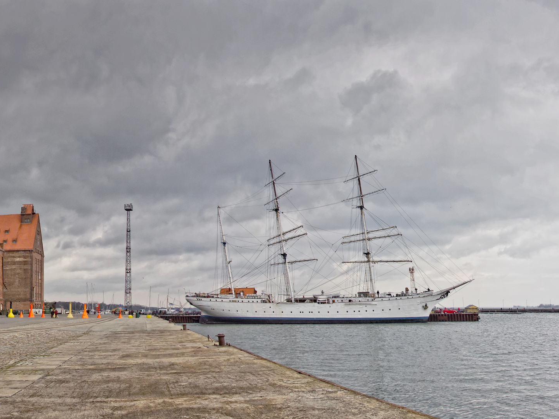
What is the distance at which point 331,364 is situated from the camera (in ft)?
105

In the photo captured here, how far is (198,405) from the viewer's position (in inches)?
357

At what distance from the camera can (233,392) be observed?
10353 millimetres

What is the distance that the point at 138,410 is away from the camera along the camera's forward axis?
856 cm

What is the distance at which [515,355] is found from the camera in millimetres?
40977

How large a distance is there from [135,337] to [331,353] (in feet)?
53.3

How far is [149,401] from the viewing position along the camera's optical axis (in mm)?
9321

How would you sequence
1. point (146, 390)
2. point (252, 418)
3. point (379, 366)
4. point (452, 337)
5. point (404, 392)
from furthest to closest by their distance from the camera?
point (452, 337) → point (379, 366) → point (404, 392) → point (146, 390) → point (252, 418)

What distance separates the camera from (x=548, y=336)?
6612 centimetres

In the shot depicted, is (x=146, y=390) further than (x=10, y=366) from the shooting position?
No

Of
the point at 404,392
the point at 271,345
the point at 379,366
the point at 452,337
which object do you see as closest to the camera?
the point at 404,392

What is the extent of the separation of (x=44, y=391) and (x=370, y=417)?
21.4 ft

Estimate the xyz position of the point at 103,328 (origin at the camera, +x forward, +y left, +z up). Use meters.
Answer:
(42.88, 14.36, -9.72)

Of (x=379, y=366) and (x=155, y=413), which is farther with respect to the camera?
(x=379, y=366)

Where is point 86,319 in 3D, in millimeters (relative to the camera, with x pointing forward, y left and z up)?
(75164, 27658, -15785)

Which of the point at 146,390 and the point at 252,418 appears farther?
the point at 146,390

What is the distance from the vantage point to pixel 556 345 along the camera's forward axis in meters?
52.4

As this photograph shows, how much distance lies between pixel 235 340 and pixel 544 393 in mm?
32495

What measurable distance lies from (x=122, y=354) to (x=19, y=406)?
31.9ft

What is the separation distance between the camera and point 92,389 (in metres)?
10.7

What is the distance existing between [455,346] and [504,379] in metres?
20.6

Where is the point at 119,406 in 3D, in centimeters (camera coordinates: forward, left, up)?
(895, 273, -335)

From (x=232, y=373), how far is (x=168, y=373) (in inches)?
64.3
